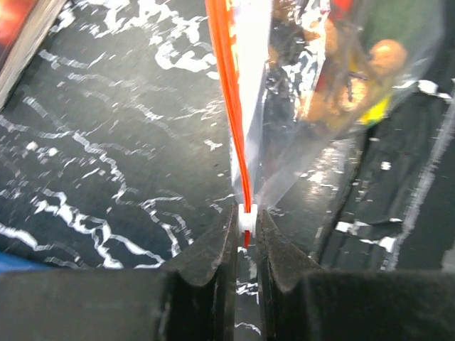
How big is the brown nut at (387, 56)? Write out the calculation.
Physical size ≈ 3.6 cm
Opposite edges: (375, 44), (400, 69)
Size in the image = sqrt((400 - 375)^2 + (69 - 44)^2) = 35 px
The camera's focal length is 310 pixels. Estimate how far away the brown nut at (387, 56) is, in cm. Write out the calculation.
Depth = focal length * physical size / size in the image = 310 * 3.6 / 35 = 31.9 cm
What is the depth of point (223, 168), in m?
0.31
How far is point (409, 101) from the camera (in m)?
0.31
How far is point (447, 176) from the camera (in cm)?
30.6
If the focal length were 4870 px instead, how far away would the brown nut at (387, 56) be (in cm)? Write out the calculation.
Depth = focal length * physical size / size in the image = 4870 * 3.6 / 35 = 500.9 cm
